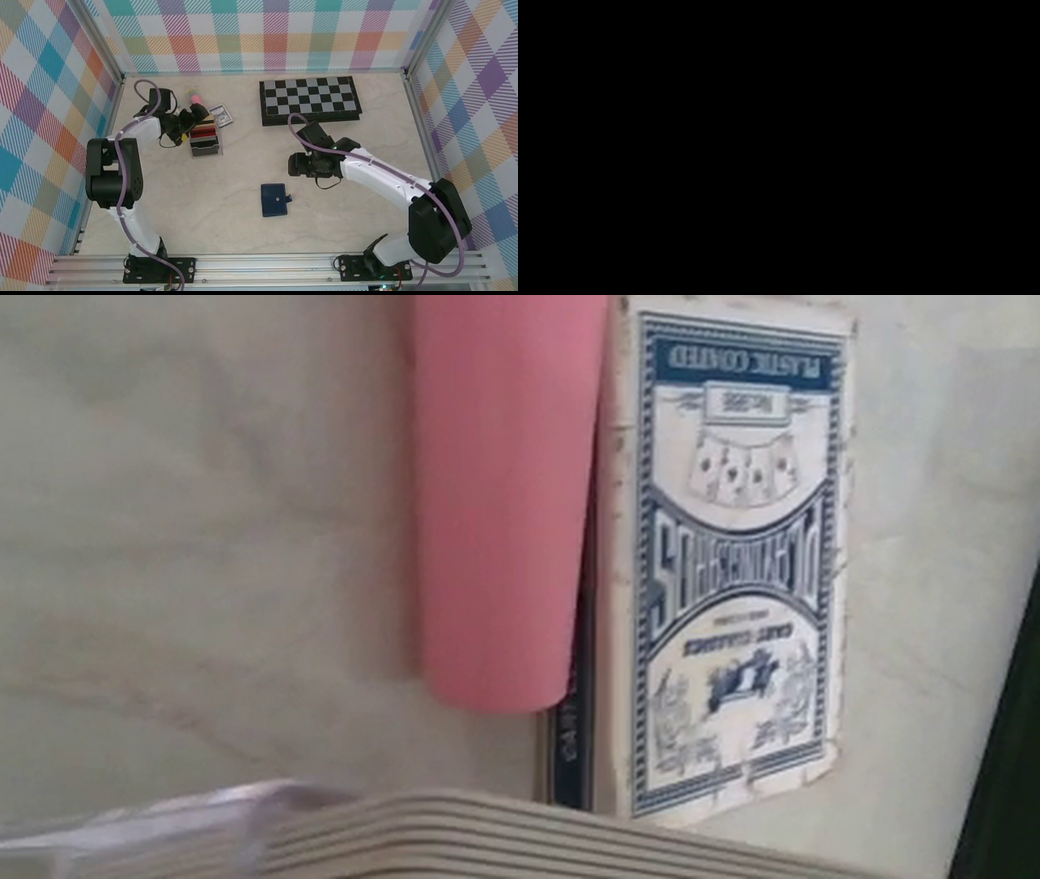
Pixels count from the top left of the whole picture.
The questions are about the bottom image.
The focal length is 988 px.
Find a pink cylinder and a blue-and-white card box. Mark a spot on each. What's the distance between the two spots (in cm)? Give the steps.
Pink cylinder: at (512, 369), depth ≈ 13.0 cm
Blue-and-white card box: at (738, 556), depth ≈ 17.2 cm
Offset in the image plane ≈ 4.6 cm
Depth offset = 17.2 − 13.0 = 4.2 cm
Straight-line distance = √(offset in the image plane² + depth offset²) = √(4.6² + 4.2²) = 6.2 cm
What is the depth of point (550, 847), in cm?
7.3
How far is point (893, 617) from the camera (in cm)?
24.1
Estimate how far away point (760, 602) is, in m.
0.178
